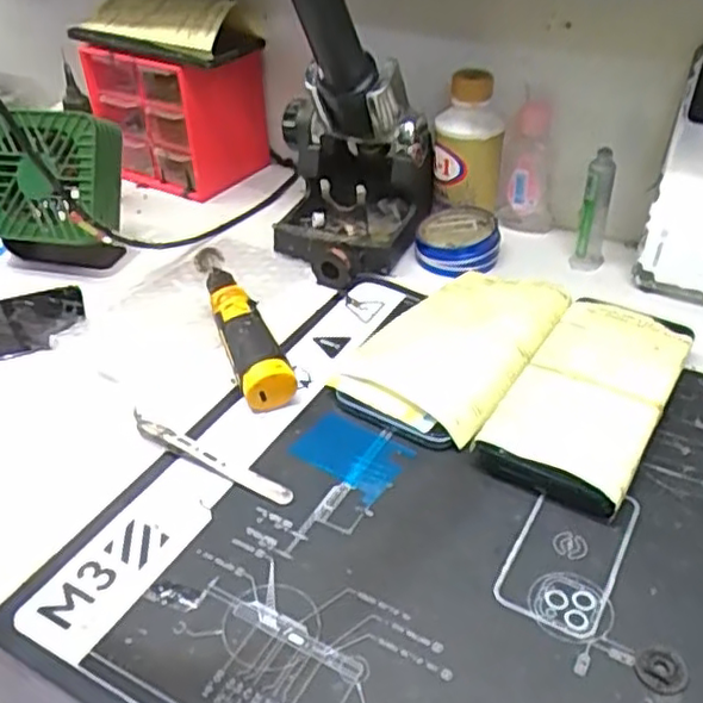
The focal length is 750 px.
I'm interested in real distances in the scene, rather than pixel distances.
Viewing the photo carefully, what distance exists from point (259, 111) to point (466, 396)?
408 millimetres

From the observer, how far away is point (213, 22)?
60.0cm

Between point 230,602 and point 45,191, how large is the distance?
0.341 m

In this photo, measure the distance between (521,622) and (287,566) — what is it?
0.110 meters

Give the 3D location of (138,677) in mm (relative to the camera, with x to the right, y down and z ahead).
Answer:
(-89, 137, 317)

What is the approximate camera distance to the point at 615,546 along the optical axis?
1.182 feet

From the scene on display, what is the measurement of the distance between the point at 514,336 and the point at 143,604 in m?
0.260

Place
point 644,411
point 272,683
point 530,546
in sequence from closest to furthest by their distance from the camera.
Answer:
point 272,683
point 530,546
point 644,411

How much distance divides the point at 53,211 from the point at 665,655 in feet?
1.595

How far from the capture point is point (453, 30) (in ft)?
2.278

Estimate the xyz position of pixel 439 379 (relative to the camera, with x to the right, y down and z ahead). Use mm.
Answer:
(50, 16, 431)

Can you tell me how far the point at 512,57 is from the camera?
21.41 inches

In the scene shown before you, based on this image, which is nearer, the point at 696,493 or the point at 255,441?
the point at 696,493

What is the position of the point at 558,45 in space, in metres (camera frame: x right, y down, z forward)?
(0.146, -0.216, 0.532)

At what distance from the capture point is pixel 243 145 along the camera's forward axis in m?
0.729

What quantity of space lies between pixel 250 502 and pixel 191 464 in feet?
0.146

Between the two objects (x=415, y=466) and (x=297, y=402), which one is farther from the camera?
(x=297, y=402)

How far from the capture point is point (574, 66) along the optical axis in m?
0.535

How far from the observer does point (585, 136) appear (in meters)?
0.564

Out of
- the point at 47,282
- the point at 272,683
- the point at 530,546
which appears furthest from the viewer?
the point at 47,282

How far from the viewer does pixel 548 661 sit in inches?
12.42

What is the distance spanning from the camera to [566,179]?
0.585 m

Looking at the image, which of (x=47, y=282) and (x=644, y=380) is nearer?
(x=644, y=380)
